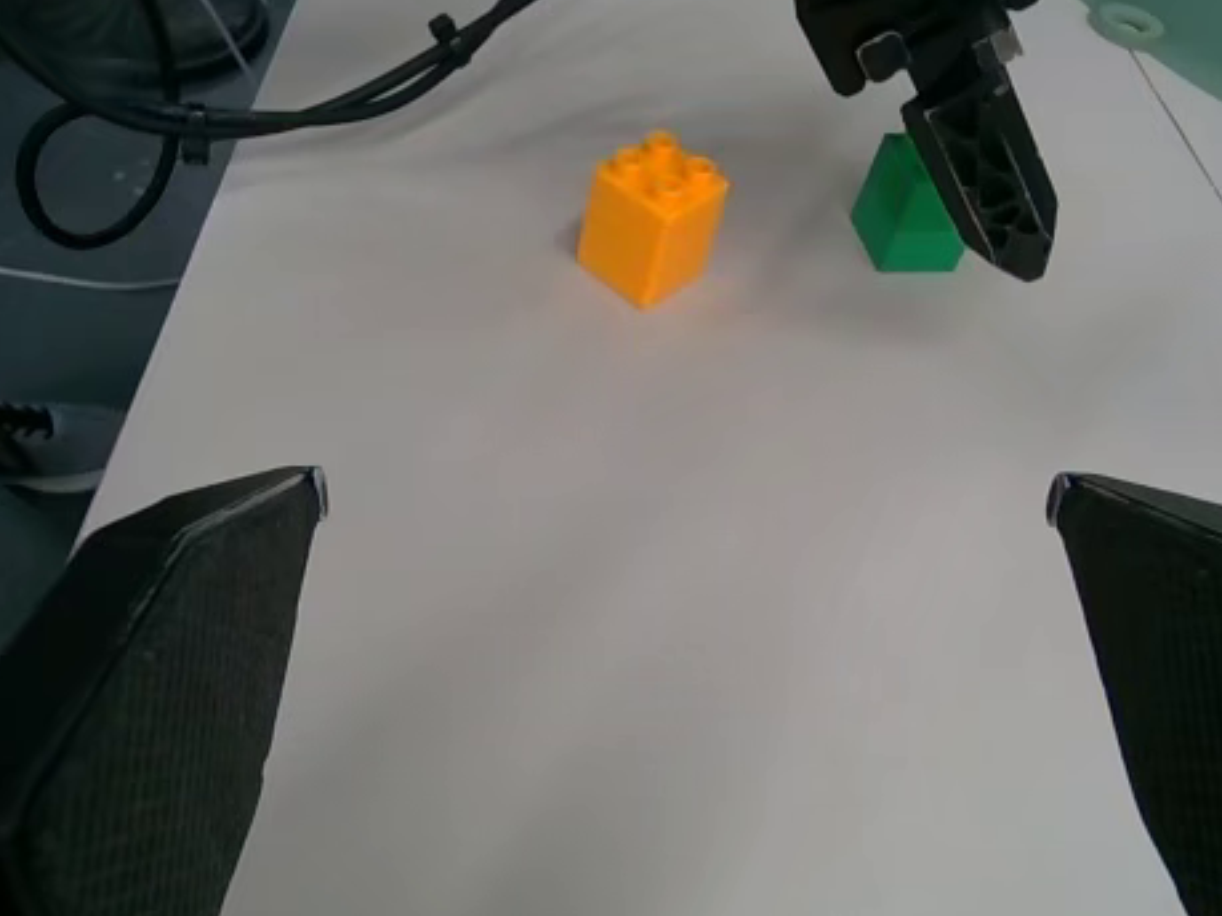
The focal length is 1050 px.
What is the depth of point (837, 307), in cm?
34.7
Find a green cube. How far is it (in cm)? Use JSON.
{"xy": [901, 222], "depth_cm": 34.8}
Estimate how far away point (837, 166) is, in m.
0.400
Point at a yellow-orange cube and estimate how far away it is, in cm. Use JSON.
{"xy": [653, 214], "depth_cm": 31.1}
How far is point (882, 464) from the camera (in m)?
0.304
